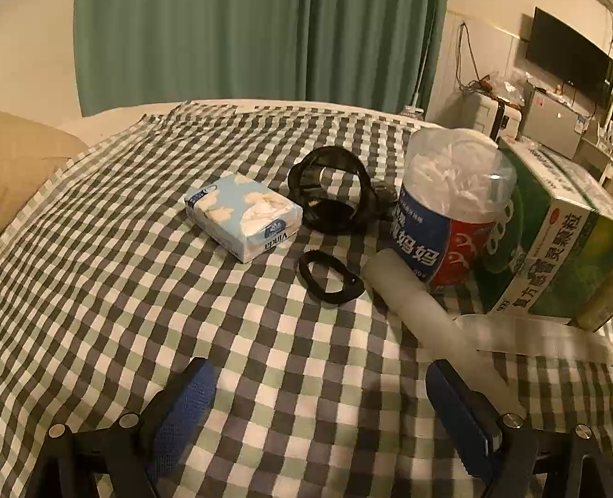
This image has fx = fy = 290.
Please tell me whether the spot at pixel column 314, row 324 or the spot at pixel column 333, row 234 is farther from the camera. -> Of the two, the spot at pixel column 314, row 324 and the spot at pixel column 333, row 234, the farther is the spot at pixel column 333, row 234.
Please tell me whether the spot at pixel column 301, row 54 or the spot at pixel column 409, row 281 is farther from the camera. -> Of the two, the spot at pixel column 301, row 54 and the spot at pixel column 409, row 281, the farther is the spot at pixel column 301, row 54.
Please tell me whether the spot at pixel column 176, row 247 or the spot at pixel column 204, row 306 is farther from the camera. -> Of the two, the spot at pixel column 176, row 247 and the spot at pixel column 204, row 306, the farther is the spot at pixel column 176, row 247.
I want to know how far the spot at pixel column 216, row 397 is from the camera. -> The estimated depth of the spot at pixel column 216, row 397 from the camera is 0.111 metres.
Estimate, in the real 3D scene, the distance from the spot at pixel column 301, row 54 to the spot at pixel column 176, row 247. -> Between the spot at pixel column 301, row 54 and the spot at pixel column 176, row 247, the distance is 1.968 metres.
